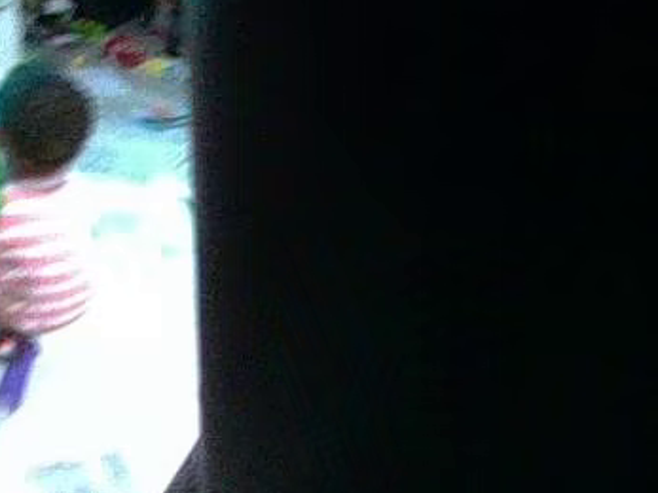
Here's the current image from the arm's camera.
From the viewpoint of this photo, the child at [35, 220] is 47.2 inches away.
Seen from the camera, point [33, 260] lies at a depth of 47.6 inches.
As far as I can tell, point [281, 270] is 2.5 inches from the camera.
As far as I can tell, point [499, 215] is 2.4 inches from the camera.
Of point [294, 444] and point [52, 237], the one in front from the camera's view is point [294, 444].
